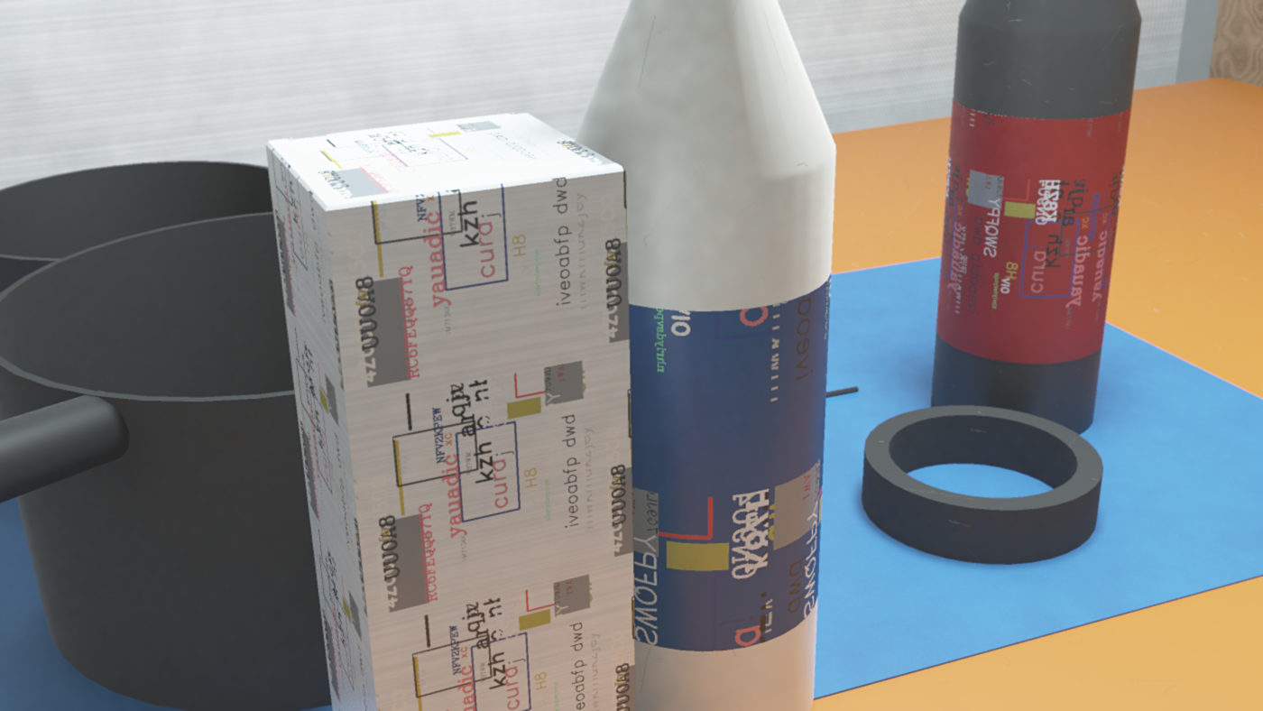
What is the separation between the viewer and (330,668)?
42.2 cm

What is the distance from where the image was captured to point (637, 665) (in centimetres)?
43.3

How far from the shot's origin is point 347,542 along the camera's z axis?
355mm

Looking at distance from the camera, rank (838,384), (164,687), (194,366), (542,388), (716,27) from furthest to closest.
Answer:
(838,384), (194,366), (164,687), (716,27), (542,388)

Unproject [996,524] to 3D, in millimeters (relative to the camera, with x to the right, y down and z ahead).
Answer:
(140, 65, 536)

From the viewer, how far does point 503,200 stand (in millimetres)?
324

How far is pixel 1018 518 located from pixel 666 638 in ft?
0.58

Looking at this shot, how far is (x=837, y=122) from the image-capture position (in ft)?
4.20

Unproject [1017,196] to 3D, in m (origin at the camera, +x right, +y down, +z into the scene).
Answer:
(0.165, -0.068, 0.598)

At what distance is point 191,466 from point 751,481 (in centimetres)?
17.0

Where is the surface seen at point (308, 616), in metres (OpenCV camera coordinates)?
(-0.104, 0.084, 0.452)

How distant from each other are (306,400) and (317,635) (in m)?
0.11

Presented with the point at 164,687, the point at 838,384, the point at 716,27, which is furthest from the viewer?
the point at 838,384

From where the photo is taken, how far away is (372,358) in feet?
1.06

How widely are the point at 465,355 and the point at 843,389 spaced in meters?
0.39

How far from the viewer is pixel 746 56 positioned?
0.37 meters

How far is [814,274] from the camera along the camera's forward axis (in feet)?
1.29

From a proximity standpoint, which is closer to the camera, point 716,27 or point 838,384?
point 716,27

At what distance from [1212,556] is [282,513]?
0.35 metres

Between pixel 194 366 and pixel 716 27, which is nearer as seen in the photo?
pixel 716 27

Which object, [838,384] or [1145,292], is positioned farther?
[1145,292]

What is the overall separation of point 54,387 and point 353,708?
0.450 feet

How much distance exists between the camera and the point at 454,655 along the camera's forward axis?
36.2 cm
